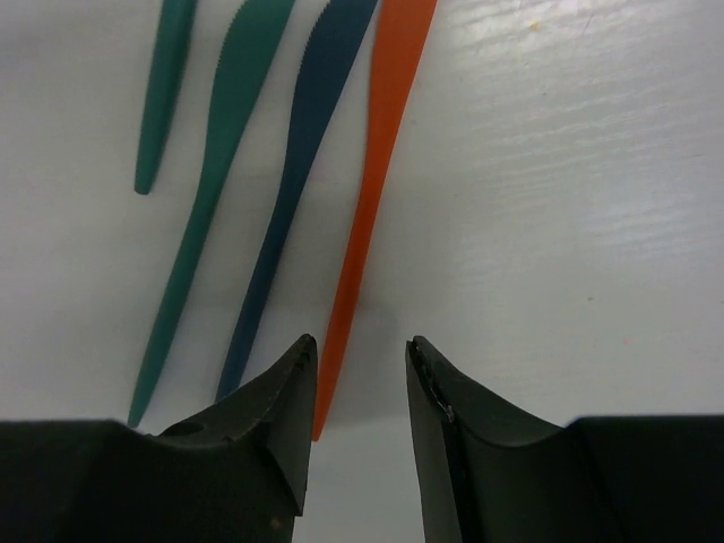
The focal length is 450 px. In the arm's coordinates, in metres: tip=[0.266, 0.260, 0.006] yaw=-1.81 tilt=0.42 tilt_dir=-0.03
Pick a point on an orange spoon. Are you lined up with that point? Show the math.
Orange spoon: at (405, 19)
Going straight down, the gripper lands at: (366, 316)
Error right in the image ≈ 0.011 m
Error up in the image ≈ 0.096 m
Image right, in the arm's axes = (cos(yaw), sin(yaw)) = (cos(-1.81), sin(-1.81)) = (-0.237, -0.972)
Image up, in the arm's axes = (-sin(yaw), cos(yaw)) = (0.972, -0.237)
Move = error right × image right + error up × image up = 0.011 × (-0.237, -0.972) + 0.096 × (0.972, -0.237) = (0.091, -0.033) m
Goal = tip + move = (0.266, 0.260) + (0.091, -0.033) = (0.357, 0.227) m
Distance to move = √(0.091² + (-0.033)²) = 0.097 m
Lined up (within 0.02 m)? 0.097 ≥ 0.02, so no
